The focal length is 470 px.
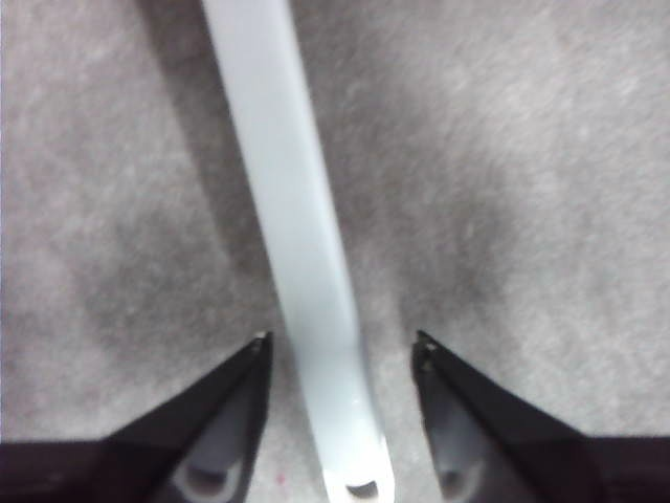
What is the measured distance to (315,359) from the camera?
0.399 ft

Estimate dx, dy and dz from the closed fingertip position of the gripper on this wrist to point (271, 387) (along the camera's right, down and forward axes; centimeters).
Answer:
(-2.1, 1.3, 0.8)

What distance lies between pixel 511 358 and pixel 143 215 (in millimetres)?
117

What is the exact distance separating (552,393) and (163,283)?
0.398ft

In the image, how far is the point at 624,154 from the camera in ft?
0.480

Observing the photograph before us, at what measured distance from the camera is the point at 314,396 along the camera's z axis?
122mm

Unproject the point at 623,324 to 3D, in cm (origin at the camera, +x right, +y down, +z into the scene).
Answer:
(8.7, 2.2, 14.8)

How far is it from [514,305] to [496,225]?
25mm

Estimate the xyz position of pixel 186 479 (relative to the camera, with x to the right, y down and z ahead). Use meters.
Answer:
(-0.025, 0.037, 0.077)

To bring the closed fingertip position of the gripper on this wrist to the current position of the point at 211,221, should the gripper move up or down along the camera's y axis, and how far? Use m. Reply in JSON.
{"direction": "up", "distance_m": 0.036}

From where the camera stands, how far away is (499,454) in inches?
3.07

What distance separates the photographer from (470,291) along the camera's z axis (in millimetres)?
144

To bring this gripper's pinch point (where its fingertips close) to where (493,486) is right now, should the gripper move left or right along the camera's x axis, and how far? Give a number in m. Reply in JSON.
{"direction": "right", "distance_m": 0.026}

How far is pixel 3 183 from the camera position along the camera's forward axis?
5.27 inches

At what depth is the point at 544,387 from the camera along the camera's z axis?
0.481 ft

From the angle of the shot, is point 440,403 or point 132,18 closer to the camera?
point 440,403

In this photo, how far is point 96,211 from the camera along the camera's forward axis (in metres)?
0.136

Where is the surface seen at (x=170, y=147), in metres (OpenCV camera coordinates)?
(-0.050, -0.030, 0.137)

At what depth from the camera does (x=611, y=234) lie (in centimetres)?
14.7

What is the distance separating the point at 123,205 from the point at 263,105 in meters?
0.053

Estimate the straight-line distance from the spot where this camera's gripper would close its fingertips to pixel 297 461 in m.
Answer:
0.039

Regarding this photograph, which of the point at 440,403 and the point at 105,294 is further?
the point at 105,294

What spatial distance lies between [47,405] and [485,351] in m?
0.129

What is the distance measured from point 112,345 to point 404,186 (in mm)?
97
